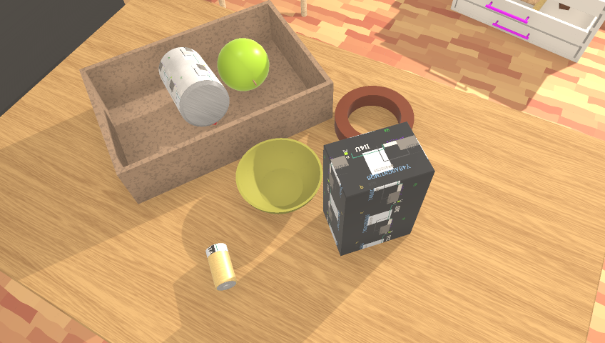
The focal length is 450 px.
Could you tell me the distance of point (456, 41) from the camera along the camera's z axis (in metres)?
2.087

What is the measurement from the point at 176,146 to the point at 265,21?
0.926 ft

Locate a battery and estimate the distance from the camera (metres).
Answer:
(221, 266), 0.531 metres

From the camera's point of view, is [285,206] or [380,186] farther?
[285,206]

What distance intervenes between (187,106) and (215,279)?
216mm

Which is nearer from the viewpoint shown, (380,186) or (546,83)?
(380,186)

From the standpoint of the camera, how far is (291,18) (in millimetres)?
2210

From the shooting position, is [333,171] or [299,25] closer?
[333,171]

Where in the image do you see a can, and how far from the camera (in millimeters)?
(193, 87), 562 millimeters

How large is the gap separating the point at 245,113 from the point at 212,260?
0.241 m

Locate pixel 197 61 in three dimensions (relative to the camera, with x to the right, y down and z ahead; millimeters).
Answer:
(-142, -148, 613)

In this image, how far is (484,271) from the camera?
0.543 meters

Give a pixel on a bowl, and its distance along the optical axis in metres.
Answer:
(279, 176), 0.620 metres

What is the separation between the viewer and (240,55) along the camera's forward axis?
0.643 m

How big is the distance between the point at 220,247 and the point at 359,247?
6.65 inches

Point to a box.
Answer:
(374, 186)

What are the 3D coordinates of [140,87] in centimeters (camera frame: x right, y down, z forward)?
(-25.4, -13.1, 70.9)

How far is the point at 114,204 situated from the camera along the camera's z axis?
2.003 feet

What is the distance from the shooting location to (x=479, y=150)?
2.083 ft

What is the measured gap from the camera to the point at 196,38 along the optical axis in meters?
0.690

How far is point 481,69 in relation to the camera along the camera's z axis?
1.988m
